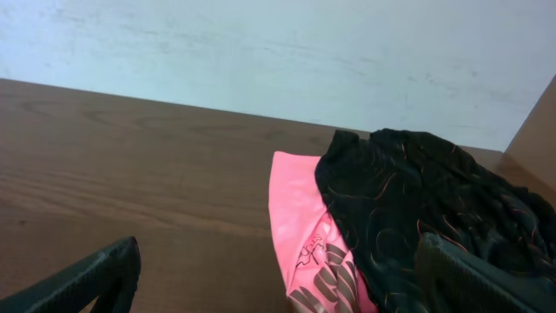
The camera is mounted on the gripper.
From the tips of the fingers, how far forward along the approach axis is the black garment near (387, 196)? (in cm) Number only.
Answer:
25.1
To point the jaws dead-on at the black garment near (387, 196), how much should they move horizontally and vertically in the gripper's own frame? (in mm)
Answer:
148 to the right / 135 down
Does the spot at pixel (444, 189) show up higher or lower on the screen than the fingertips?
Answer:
higher
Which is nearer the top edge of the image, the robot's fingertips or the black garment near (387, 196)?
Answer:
the black garment near (387, 196)
